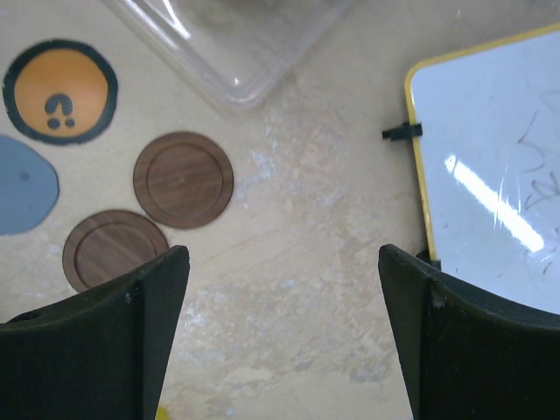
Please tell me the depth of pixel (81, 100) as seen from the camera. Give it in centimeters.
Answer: 29.2 centimeters
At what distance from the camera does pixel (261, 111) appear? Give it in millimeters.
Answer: 334 millimeters
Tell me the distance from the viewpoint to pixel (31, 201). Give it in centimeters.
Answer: 29.0 centimeters
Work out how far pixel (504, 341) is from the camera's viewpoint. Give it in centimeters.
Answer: 6.4 centimeters
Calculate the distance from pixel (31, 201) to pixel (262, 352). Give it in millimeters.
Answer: 260 millimeters
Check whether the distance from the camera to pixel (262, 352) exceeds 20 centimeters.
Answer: Yes
